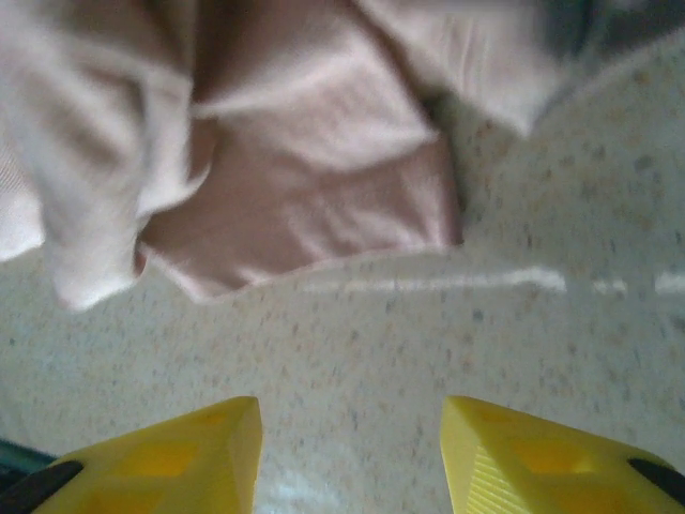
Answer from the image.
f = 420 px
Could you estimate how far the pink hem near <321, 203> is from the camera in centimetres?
13.4 cm or so.
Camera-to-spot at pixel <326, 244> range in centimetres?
14.0 cm from the camera.
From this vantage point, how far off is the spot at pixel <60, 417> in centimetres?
Its depth is about 32.3 cm.
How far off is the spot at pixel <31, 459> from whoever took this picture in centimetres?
Maybe 41.0 cm.
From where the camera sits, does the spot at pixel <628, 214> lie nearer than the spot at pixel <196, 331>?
Yes.
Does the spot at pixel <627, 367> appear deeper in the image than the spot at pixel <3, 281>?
No.
